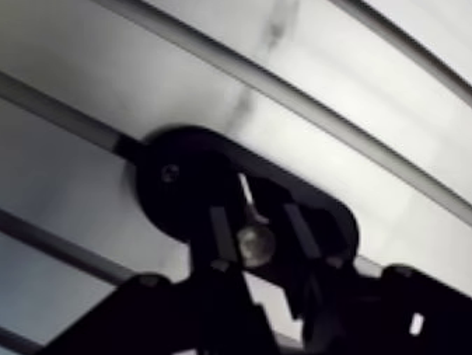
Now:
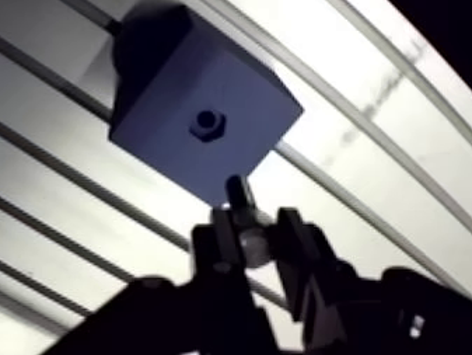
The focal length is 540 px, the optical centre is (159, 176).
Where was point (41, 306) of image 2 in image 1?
out of view
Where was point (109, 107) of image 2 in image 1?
out of view
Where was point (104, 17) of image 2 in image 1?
out of view
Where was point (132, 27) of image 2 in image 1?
out of view
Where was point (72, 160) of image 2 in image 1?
out of view
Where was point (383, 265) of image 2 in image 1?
out of view
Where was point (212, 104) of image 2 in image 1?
out of view
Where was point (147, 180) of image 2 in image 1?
out of view
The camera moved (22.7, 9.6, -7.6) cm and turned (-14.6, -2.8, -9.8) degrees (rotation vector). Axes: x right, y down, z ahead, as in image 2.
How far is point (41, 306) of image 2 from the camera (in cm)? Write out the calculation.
Match in image 1: out of view, so can't triangulate
Depth ~ 42.0 cm
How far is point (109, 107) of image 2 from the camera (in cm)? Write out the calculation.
Match in image 1: out of view, so can't triangulate
Depth ~ 34.4 cm
